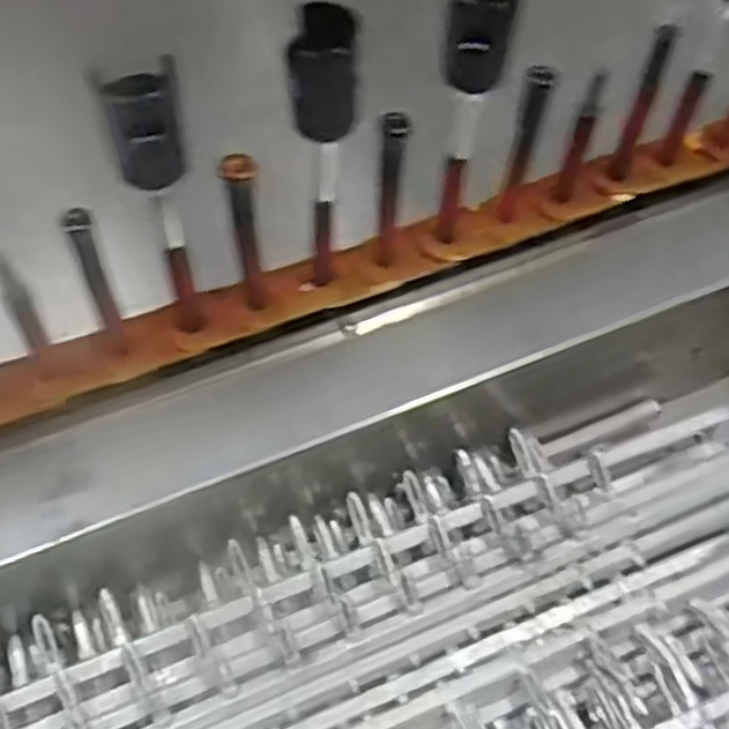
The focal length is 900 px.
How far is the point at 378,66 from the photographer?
43.02 inches

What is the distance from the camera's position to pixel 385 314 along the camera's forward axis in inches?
26.87

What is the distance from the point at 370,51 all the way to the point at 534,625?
2.373ft

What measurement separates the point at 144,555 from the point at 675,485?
404mm

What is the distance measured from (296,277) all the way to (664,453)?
1.061 ft

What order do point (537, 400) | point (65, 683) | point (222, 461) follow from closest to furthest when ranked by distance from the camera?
point (65, 683) → point (222, 461) → point (537, 400)

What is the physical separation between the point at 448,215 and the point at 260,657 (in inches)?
13.45

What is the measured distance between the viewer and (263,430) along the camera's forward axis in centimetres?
68.0

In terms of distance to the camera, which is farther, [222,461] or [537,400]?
[537,400]

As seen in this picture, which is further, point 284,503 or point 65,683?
point 284,503

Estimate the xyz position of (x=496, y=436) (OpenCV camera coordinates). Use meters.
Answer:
(0.110, 0.060, 0.754)

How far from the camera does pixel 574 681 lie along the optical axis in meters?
0.628

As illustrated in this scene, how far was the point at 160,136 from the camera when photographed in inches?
18.92

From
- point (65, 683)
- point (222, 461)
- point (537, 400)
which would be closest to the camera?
point (65, 683)

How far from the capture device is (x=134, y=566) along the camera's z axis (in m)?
0.656

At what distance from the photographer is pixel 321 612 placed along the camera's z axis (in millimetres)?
662

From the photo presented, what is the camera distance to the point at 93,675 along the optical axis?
61.5 centimetres

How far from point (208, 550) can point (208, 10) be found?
28.20 inches

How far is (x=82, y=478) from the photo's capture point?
2.110 feet

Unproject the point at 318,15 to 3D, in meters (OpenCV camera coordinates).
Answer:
(-0.025, -0.189, 0.484)

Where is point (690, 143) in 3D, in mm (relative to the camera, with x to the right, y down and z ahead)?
(274, -186, 756)

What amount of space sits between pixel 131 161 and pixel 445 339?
0.972 ft
